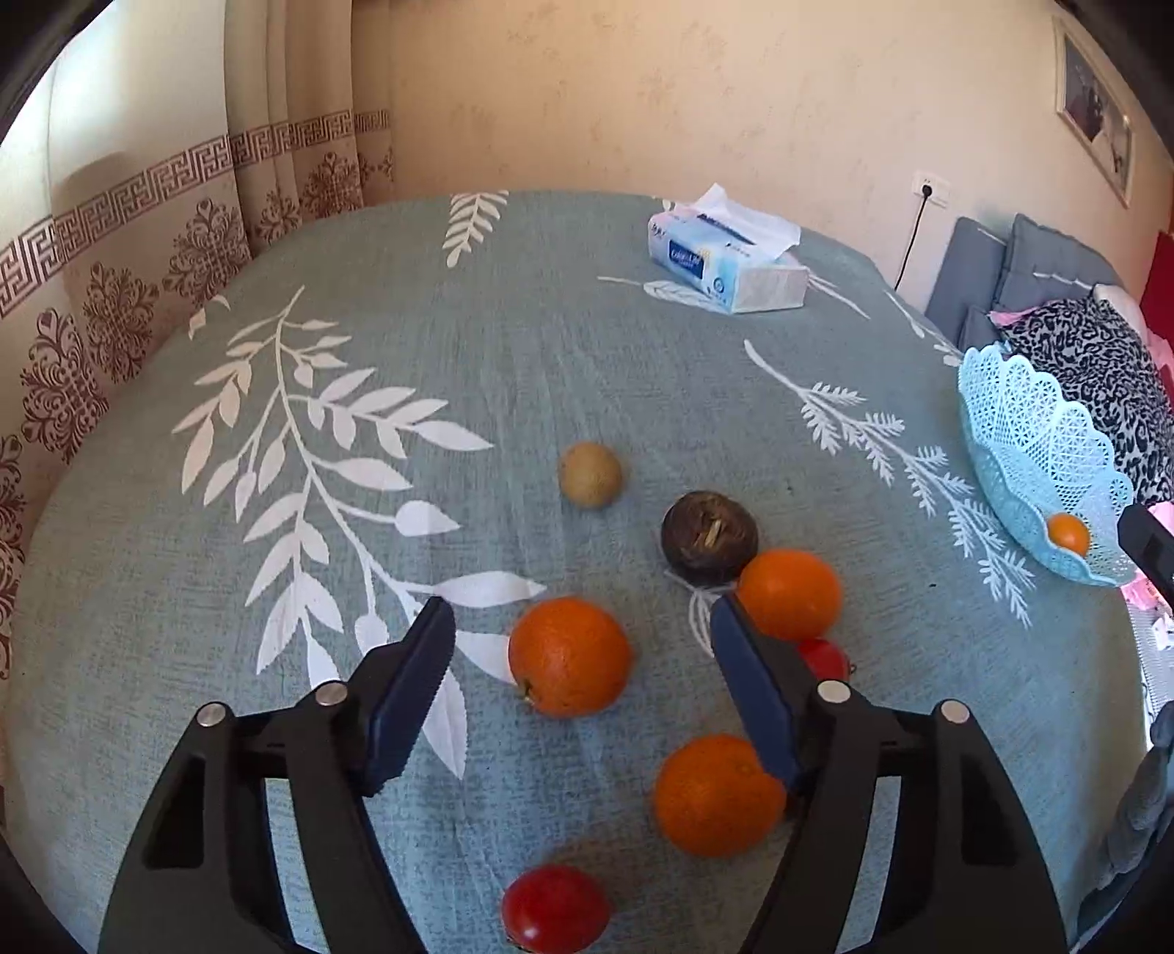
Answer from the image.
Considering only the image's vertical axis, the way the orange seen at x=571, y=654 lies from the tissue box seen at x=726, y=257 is down.
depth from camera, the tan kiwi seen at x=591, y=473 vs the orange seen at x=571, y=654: farther
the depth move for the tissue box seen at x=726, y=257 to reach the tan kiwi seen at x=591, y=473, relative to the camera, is closer
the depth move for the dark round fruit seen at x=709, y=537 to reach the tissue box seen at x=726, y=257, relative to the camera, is farther
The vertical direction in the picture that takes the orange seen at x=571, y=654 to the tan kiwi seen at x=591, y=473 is up.
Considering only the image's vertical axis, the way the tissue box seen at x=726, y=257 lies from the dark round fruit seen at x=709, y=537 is up.
